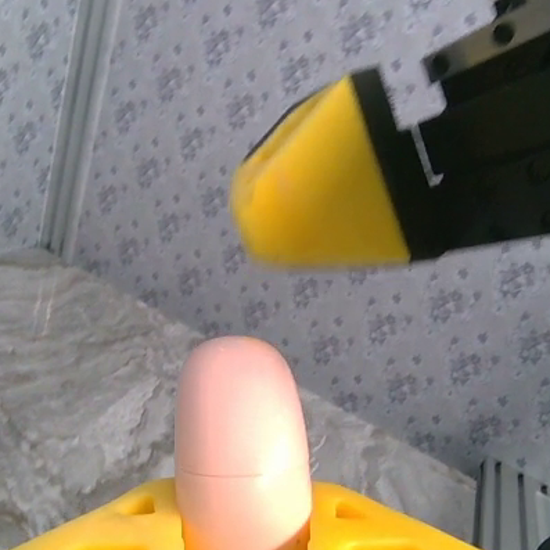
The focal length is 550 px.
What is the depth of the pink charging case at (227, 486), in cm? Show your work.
Real size ≈ 1.9 cm
Endpoints: (176, 488), (310, 483)
Size in pixels = √((310 - 176)² + (488 - 483)²) = 134 px
Distance = focal length × real size / size in pixels = 550 × 1.9 / 134 = 7.8 cm
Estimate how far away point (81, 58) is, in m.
0.779
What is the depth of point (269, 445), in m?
0.076
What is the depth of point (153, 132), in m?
0.795
